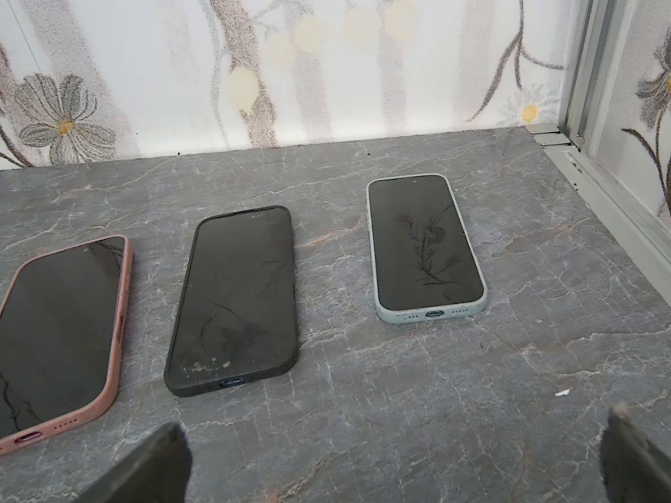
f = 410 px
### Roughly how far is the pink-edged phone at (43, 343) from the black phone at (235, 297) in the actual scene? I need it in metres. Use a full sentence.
The direct distance between the pink-edged phone at (43, 343) and the black phone at (235, 297) works out to 0.114m.

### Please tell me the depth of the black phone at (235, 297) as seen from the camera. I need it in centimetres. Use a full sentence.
Measured from the camera, the black phone at (235, 297) is 27.4cm away.

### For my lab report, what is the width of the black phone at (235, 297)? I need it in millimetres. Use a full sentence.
To fit around the black phone at (235, 297), the fingers should spread 78mm.

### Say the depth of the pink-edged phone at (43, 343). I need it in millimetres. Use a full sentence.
Along the camera's viewing axis, the pink-edged phone at (43, 343) is 251mm out.

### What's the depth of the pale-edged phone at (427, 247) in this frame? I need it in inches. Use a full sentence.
Relative to the camera, the pale-edged phone at (427, 247) sits at a depth of 12.0in.

